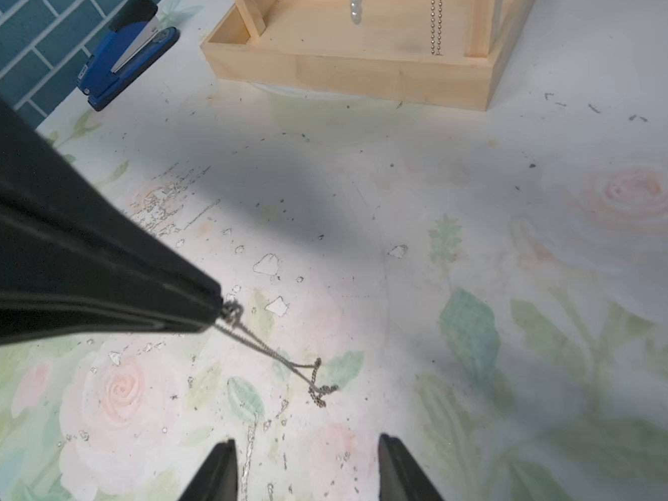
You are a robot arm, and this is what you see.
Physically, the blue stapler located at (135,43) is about 13.7 cm in length.
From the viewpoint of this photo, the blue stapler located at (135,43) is 46.3 cm away.
